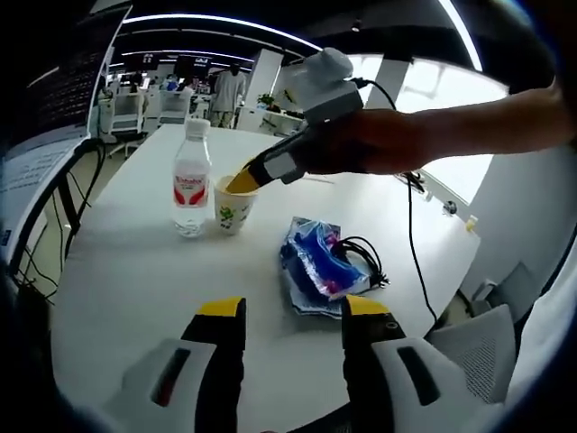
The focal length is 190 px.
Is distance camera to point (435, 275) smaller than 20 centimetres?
No

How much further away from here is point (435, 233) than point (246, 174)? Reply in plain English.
The depth of point (435, 233) minus the depth of point (246, 174) comes out to 46.5 centimetres.

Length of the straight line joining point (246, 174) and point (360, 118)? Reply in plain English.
Point (246, 174) and point (360, 118) are 13.2 centimetres apart.

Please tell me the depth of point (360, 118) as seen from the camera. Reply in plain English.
Seen from the camera, point (360, 118) lies at a depth of 15.9 centimetres.

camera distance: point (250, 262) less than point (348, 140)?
No

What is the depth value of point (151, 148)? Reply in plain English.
In camera coordinates, point (151, 148) has a depth of 48.8 centimetres.

